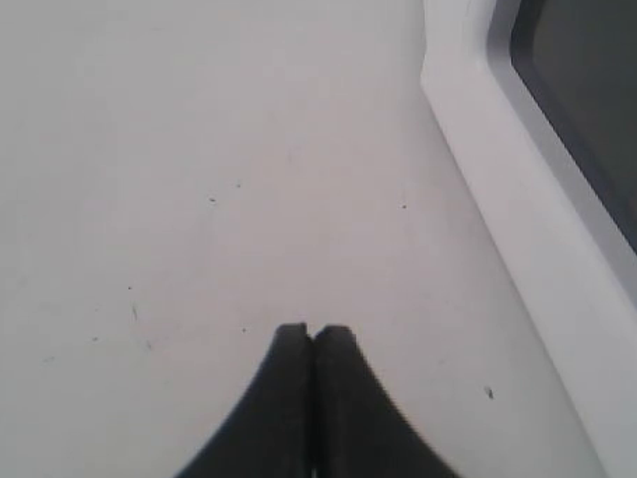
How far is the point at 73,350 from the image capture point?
0.840 ft

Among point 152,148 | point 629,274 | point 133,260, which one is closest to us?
point 629,274

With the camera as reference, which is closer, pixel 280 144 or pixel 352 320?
pixel 352 320

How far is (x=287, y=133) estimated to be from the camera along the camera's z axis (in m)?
0.355

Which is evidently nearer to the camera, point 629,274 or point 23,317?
point 629,274

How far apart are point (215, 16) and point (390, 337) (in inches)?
10.07

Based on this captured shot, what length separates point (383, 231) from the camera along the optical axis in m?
0.313

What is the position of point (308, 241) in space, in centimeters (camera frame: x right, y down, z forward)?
(-0.5, 0.1, 30.5)

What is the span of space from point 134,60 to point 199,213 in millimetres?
130

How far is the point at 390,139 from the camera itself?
36.0 centimetres

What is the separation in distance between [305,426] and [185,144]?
0.272 meters

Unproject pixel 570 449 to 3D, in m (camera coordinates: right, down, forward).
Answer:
(0.088, 0.073, 0.249)

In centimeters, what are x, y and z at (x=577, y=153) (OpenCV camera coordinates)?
(9.5, -3.2, 25.3)

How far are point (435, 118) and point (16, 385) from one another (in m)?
0.246

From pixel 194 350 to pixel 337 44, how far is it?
23.3cm

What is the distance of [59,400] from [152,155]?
0.133 m

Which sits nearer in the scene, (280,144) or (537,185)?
(537,185)

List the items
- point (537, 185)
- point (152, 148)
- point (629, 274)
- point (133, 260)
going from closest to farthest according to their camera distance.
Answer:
point (629, 274) < point (537, 185) < point (133, 260) < point (152, 148)

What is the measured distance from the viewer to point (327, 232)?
1.014 feet

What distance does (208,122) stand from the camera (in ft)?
1.167

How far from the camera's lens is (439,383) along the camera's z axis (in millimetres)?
262

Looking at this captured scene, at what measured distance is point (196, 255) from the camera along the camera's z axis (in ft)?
0.960

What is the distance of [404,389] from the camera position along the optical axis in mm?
258
